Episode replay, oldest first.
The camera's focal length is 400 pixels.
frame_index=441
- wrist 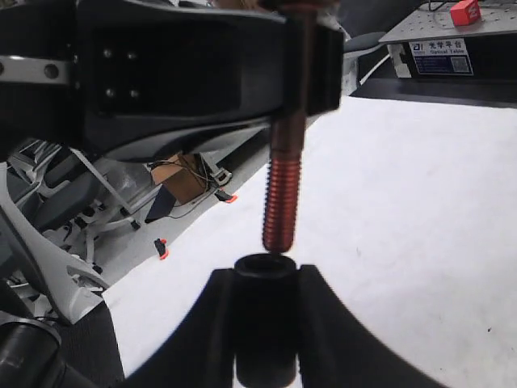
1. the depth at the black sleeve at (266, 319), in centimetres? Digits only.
10.3
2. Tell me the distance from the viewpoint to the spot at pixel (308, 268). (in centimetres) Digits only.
11.5
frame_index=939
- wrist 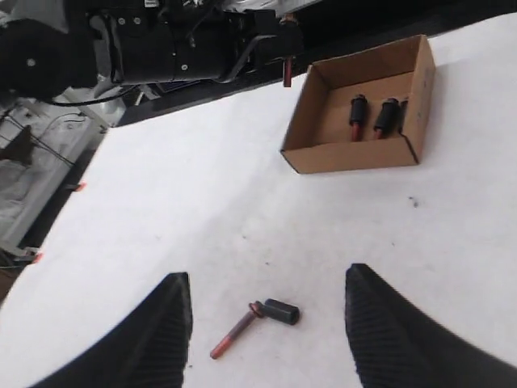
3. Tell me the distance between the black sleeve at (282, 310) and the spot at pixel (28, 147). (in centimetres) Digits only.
288.5
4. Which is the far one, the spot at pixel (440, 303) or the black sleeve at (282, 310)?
black sleeve at (282, 310)
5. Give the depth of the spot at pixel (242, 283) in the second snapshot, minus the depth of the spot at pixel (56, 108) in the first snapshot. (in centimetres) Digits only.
29.6
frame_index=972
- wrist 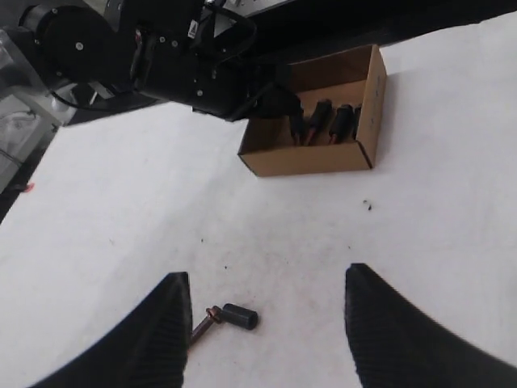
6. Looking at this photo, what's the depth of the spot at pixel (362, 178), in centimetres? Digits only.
41.7
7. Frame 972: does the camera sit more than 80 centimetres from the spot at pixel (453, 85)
Nope
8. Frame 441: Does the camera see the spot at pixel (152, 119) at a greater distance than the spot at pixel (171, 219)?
Nope
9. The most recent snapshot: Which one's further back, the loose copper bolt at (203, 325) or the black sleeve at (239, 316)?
black sleeve
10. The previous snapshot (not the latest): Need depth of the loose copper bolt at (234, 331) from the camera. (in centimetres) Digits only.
40.7
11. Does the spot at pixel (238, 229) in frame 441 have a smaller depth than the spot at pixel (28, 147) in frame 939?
Yep
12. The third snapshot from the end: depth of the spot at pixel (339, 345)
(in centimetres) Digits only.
7.9
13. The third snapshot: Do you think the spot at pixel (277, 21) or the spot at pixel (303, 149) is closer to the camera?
spot at pixel (303, 149)
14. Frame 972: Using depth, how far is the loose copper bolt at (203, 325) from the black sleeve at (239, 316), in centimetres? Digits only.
28.7
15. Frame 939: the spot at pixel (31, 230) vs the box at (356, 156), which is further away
spot at pixel (31, 230)
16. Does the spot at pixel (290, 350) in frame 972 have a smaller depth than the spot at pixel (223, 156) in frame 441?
Yep
